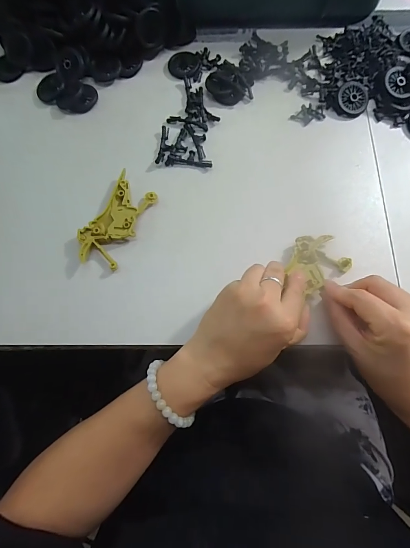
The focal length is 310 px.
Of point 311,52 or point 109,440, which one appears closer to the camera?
point 109,440

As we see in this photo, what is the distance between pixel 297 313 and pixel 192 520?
0.269 meters

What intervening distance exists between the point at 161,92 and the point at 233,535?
0.515 meters

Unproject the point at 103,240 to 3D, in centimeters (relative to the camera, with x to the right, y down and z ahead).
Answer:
(-10.3, -3.4, 32.0)

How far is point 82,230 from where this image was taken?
0.315m

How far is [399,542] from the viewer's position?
32.8cm

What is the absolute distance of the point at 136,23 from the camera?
0.361 metres

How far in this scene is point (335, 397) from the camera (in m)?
0.428

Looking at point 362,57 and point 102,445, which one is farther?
point 362,57

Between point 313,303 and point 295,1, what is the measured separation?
0.393 metres

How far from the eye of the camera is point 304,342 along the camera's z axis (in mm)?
292

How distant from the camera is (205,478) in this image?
369 millimetres

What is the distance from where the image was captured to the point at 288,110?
0.368 m

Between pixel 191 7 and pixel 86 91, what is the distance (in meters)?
0.168

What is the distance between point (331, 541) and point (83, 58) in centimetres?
62.0

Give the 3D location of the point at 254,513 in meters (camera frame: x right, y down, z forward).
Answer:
(0.057, 0.278, 0.365)

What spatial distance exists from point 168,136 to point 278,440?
0.403 metres

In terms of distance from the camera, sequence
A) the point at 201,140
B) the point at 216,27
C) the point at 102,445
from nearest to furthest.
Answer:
1. the point at 102,445
2. the point at 201,140
3. the point at 216,27

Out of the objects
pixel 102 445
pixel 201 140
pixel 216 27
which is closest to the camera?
pixel 102 445

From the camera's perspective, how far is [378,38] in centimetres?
39.0

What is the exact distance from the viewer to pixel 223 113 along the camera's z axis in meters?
0.371

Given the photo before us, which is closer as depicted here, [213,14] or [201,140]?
[201,140]

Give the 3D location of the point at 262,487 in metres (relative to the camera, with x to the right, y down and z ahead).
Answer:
(0.070, 0.259, 0.382)
